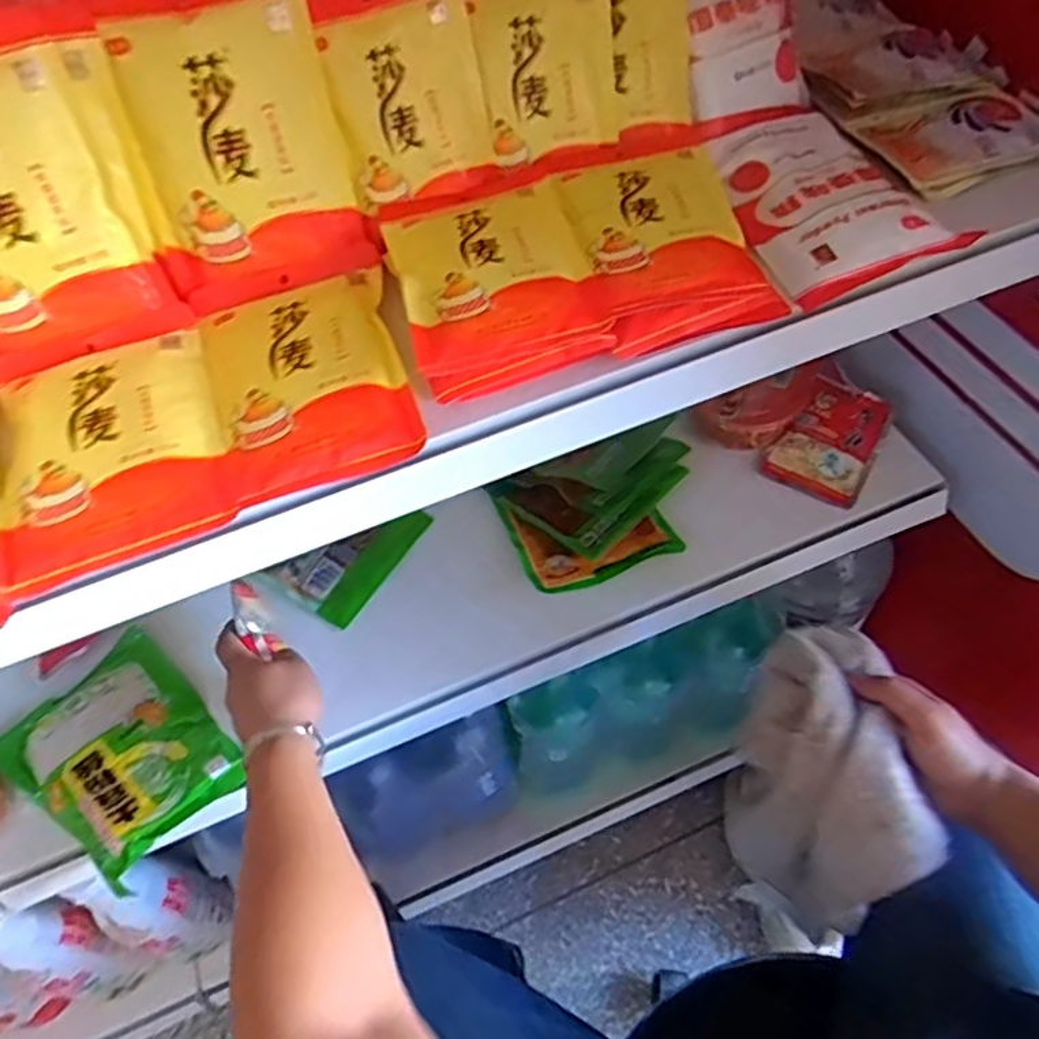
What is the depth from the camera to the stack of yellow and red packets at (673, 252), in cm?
45.2
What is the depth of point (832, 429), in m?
0.746
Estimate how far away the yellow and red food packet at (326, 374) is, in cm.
43.1
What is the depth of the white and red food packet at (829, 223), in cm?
48.6
